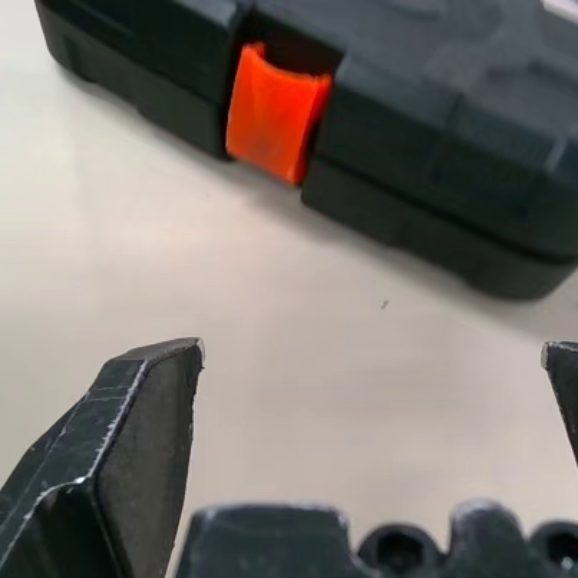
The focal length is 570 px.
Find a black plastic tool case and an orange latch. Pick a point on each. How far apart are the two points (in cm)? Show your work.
Black plastic tool case: at (485, 135), depth ~ 16.8 cm
Orange latch: at (278, 103), depth ~ 17.9 cm
Offset in the image plane ~ 6.4 cm
Depth offset = 17.9 - 16.8 = 1.1 cm
Distance = sqrt(offset in the image plane**2 + depth offset**2) = sqrt(6.4**2 + 1.1**2) = 6.5 cm
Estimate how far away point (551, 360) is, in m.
0.102
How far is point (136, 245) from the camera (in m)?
0.175
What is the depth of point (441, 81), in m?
0.169
